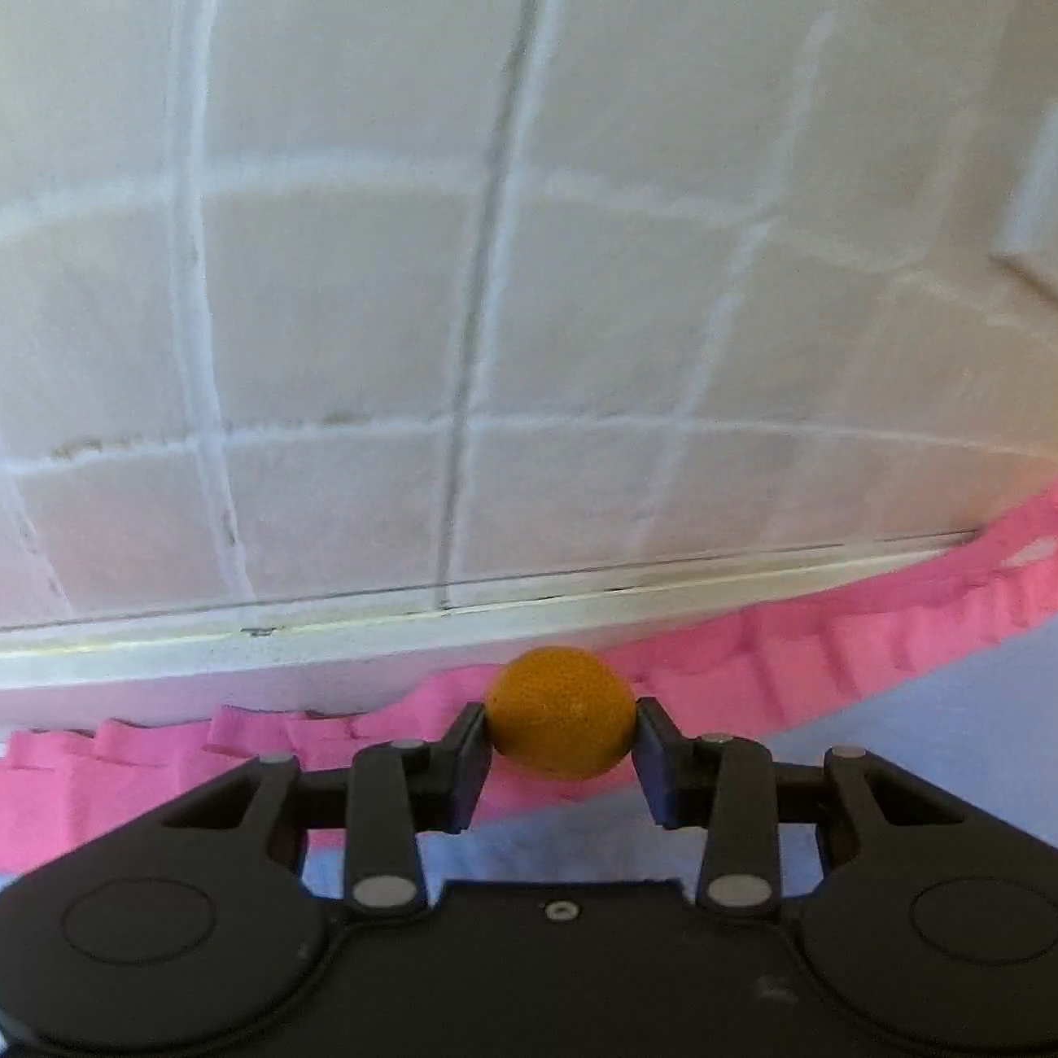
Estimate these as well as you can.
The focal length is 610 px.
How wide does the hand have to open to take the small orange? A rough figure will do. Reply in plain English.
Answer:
Something like 4 cm.
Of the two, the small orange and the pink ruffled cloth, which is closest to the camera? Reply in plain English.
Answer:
The small orange is in front.
